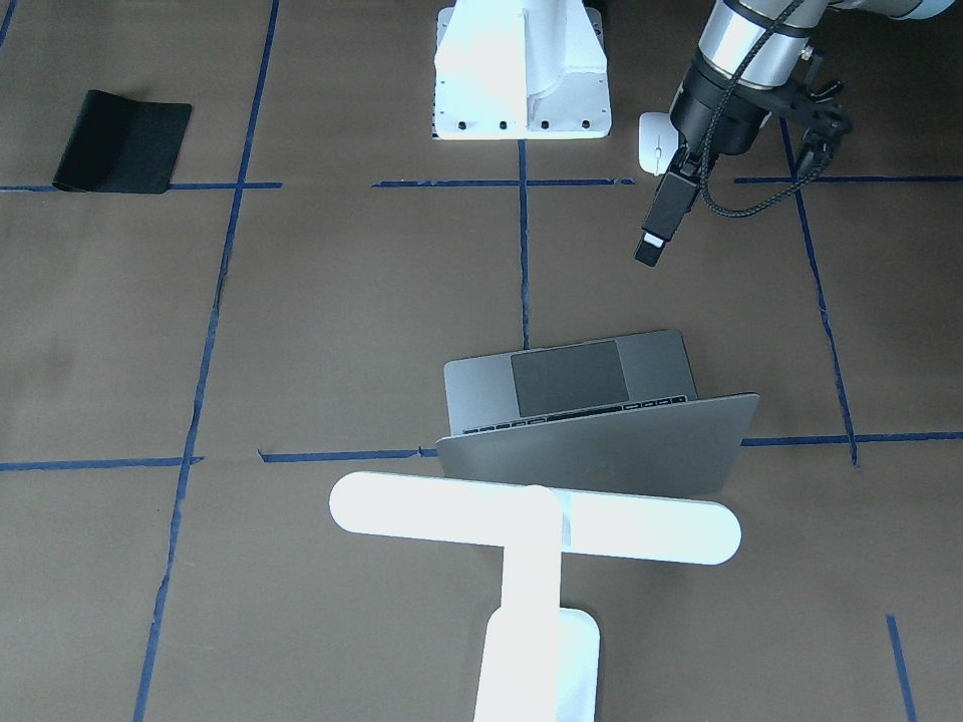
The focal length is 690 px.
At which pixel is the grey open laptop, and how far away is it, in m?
(626, 419), 0.642 m
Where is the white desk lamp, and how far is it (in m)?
(540, 664), 0.416 m
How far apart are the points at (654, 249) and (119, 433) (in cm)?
66.8
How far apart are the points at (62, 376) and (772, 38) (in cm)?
88.2
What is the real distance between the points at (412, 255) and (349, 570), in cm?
41.5
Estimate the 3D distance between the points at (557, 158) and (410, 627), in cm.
66.2
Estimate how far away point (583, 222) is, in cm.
97.2
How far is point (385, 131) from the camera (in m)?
1.022
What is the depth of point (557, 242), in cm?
95.9
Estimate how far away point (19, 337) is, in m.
0.865
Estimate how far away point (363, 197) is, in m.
0.974
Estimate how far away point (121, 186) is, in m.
0.969
